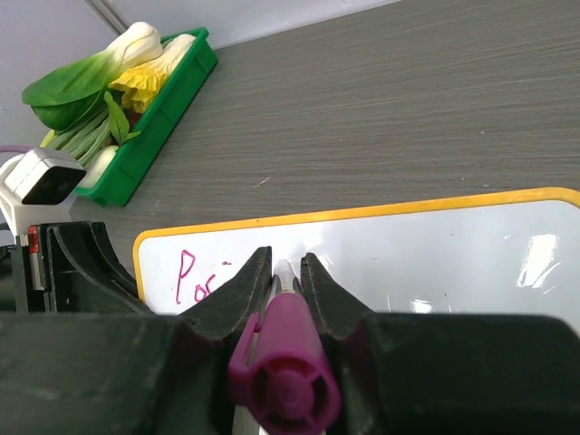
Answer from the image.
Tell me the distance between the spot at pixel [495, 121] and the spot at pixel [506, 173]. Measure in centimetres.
~6.3 centimeters
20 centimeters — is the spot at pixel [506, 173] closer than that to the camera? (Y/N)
N
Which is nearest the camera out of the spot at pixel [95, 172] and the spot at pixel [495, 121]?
the spot at pixel [495, 121]
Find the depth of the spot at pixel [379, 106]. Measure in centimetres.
~42.9 centimeters
